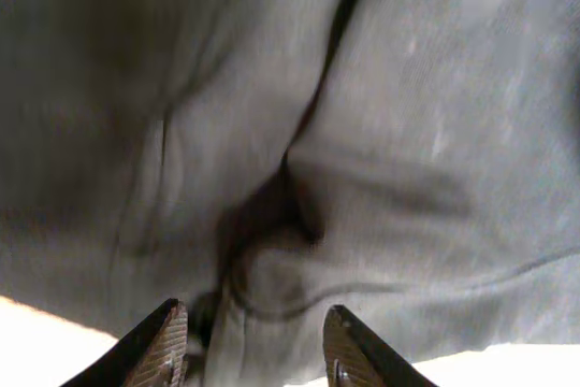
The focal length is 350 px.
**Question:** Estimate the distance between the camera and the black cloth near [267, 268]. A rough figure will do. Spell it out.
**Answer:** five inches

